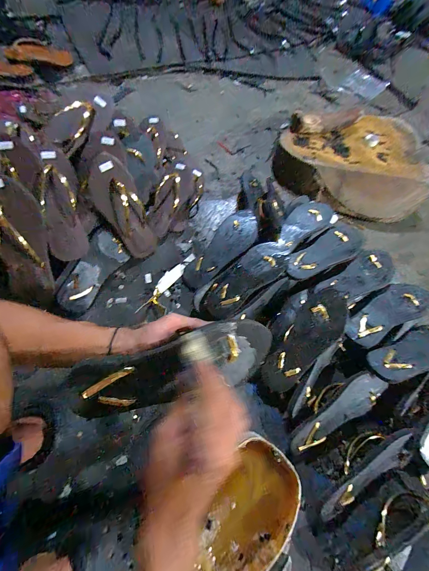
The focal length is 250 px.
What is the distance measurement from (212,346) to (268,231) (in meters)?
0.424

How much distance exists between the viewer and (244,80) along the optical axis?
1089 mm

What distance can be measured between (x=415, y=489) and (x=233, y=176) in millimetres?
887

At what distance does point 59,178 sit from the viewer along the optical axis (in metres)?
0.506

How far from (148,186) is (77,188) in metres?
0.161

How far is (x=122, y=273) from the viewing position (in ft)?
1.997

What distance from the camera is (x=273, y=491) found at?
1.309 feet

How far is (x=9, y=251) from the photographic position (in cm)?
46.5

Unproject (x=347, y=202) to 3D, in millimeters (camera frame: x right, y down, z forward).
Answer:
(399, -251, 752)

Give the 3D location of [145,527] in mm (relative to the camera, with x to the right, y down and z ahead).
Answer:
(-62, 216, 223)

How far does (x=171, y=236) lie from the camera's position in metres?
0.673

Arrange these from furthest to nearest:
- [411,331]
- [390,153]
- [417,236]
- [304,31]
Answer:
[304,31]
[390,153]
[417,236]
[411,331]

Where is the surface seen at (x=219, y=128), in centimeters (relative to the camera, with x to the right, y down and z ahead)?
(2.2, -72.0, 114.7)

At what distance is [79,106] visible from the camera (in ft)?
1.691

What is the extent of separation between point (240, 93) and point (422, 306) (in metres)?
1.101

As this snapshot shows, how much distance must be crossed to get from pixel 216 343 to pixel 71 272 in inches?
15.89

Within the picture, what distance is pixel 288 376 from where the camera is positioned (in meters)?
0.512

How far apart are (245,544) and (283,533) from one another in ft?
0.193

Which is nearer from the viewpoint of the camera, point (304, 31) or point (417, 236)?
point (417, 236)

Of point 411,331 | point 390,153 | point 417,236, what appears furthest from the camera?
point 390,153

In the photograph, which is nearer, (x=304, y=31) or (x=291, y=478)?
(x=291, y=478)

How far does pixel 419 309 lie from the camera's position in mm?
562

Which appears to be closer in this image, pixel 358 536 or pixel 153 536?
pixel 153 536
